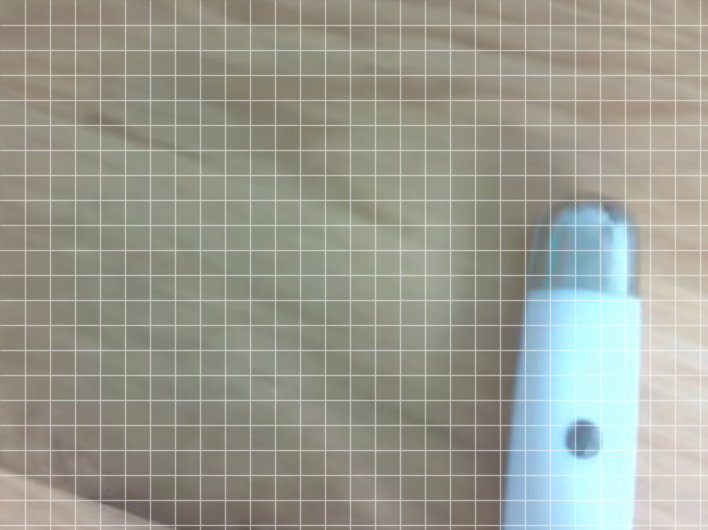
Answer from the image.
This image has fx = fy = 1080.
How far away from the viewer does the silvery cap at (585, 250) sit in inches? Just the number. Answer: 5.6
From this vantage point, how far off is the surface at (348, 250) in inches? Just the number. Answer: 6.1
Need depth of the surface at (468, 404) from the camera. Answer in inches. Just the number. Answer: 6.0
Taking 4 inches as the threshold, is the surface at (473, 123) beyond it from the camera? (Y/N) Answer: Y.
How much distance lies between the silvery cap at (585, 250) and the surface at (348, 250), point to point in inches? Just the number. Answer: 1.3
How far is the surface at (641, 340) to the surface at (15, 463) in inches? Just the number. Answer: 3.5
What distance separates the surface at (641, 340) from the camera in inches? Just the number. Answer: 6.0
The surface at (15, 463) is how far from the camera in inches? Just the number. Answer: 5.9
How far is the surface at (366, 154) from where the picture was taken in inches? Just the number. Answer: 6.1
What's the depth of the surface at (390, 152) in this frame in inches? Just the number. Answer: 6.1
